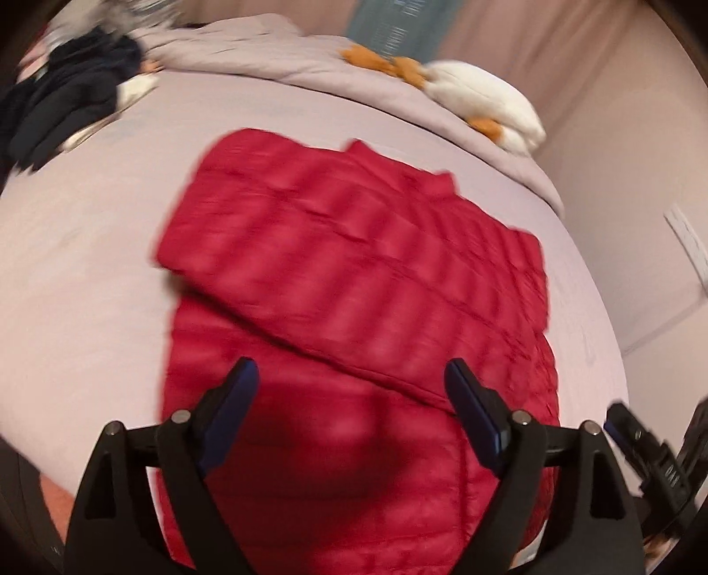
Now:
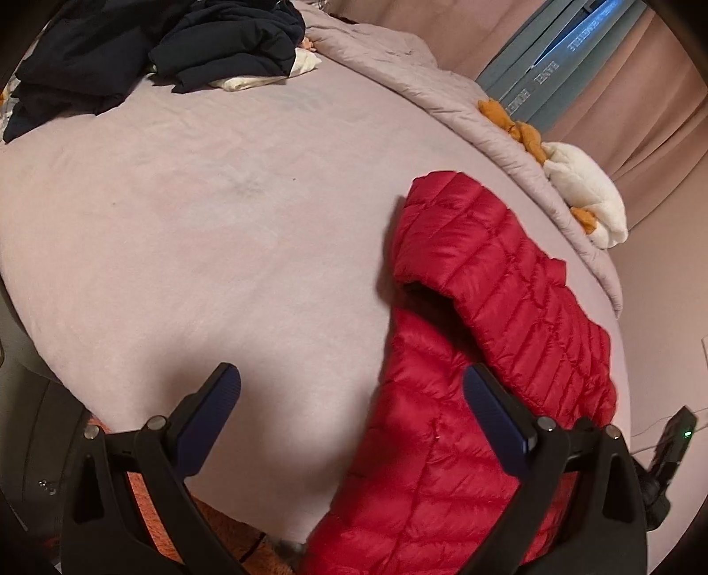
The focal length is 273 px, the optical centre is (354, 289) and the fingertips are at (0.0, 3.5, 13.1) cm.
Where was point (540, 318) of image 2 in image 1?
[369, 256]
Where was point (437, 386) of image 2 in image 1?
[215, 368]
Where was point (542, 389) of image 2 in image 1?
[396, 353]
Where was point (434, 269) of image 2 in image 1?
[166, 242]
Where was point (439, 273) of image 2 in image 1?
[169, 245]
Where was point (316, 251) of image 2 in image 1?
[111, 269]
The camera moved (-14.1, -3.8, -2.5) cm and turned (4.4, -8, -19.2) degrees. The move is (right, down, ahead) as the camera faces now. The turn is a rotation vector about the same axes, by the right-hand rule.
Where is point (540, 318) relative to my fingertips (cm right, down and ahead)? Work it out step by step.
Match in image 1: (369, 256)
Lens distortion: too large to triangulate
Depth by eye ≈ 22.8 cm
Right of the camera ≈ 18.9 cm
Down from the camera ≈ 3.0 cm
From the fingertips = (right, down, depth) - fingertips = (18.9, 3.0, 22.8) - (0.0, 3.5, 13.1) = (18.9, -0.5, 9.7) cm
Would the fingertips close on that exact spot? no
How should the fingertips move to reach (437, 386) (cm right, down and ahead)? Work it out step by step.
Match in image 1: (215, 368)
Lens distortion: too large to triangulate
Depth by eye ≈ 18.7 cm
Right of the camera ≈ 6.2 cm
Down from the camera ≈ 7.2 cm
From the fingertips = (right, down, depth) - fingertips = (6.2, 7.2, 18.7) - (0.0, 3.5, 13.1) = (6.2, 3.7, 5.6) cm
Would the fingertips close on that exact spot? no
